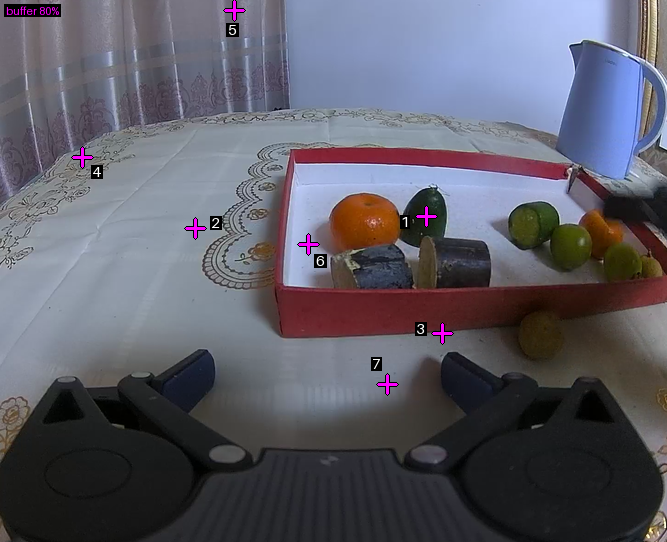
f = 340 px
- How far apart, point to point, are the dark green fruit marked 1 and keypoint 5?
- 112.4 cm
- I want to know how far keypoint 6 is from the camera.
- 22.9 cm
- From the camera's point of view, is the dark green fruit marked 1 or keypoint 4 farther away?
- Keypoint 4
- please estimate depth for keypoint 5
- 86.1 cm
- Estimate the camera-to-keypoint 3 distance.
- 16.8 cm
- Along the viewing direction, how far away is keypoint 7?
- 14.4 cm
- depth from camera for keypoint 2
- 24.7 cm
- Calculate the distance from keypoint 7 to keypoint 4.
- 58.1 cm
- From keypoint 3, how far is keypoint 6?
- 10.7 cm
